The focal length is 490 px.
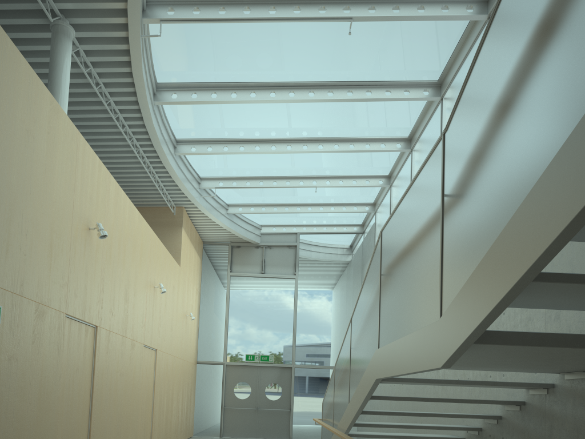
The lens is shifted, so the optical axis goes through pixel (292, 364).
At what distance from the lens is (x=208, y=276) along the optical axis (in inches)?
559

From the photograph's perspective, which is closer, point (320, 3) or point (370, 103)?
point (320, 3)

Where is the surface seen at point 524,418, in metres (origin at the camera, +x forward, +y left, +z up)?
(4.64, -2.21, -0.51)

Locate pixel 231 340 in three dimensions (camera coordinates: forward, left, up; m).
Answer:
(14.09, 1.78, 0.71)

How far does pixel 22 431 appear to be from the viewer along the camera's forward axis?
14.7ft

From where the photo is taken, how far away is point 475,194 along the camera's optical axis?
210 cm

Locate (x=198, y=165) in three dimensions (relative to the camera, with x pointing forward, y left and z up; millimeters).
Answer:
(10208, 1977, 4191)

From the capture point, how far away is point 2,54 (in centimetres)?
393

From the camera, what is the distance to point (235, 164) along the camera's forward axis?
10219 millimetres

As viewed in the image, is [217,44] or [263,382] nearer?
[217,44]

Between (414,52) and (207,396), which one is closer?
(414,52)

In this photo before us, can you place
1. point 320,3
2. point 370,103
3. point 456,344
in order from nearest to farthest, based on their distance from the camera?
point 456,344 < point 320,3 < point 370,103

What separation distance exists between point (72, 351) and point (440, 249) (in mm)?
4506

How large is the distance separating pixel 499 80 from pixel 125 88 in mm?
6273

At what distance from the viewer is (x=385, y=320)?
12.4 ft

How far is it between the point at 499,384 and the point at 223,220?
975 centimetres

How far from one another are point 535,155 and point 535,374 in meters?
3.29

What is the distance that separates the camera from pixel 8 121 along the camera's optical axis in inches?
159

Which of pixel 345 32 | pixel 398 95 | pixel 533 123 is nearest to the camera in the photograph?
pixel 533 123

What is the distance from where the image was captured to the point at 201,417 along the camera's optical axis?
1391cm

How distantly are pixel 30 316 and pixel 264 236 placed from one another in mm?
10455

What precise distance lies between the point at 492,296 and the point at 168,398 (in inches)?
368

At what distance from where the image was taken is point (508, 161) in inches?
71.0
